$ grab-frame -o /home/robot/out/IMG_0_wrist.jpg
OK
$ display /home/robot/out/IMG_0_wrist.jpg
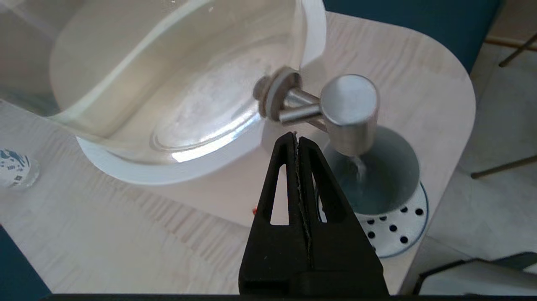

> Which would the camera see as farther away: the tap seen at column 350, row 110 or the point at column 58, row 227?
The point at column 58, row 227.
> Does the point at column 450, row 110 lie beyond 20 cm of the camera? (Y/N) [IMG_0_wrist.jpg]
Y.
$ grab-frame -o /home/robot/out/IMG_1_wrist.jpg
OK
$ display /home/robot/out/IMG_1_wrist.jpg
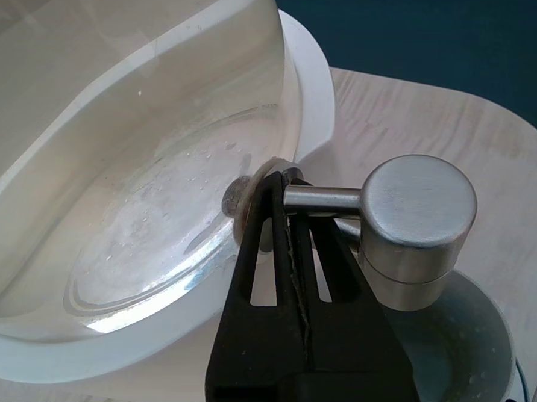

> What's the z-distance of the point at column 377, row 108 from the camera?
44.7 cm.
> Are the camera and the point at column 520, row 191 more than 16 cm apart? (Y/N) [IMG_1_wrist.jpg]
Y.
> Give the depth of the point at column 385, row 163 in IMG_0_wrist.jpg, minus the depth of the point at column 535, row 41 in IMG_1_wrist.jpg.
-54.2 cm.
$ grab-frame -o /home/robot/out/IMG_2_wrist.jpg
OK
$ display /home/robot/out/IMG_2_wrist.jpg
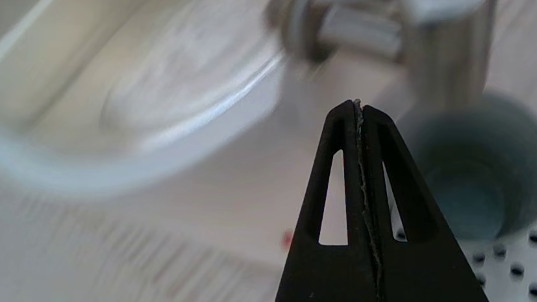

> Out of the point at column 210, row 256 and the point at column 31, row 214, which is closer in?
The point at column 210, row 256.
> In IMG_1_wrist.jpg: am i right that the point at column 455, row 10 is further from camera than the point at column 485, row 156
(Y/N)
Y.
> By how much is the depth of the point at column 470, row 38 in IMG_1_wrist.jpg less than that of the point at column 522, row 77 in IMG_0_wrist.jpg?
23.1 cm.
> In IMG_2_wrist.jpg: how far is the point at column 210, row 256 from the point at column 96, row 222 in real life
15.4 cm.
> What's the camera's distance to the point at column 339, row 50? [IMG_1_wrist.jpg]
90.9 cm.
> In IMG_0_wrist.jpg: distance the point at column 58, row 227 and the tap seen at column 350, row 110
59.2 cm.
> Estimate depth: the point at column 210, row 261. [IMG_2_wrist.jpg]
40.1 cm.
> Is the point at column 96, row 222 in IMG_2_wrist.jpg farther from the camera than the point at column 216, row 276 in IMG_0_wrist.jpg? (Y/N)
Y.
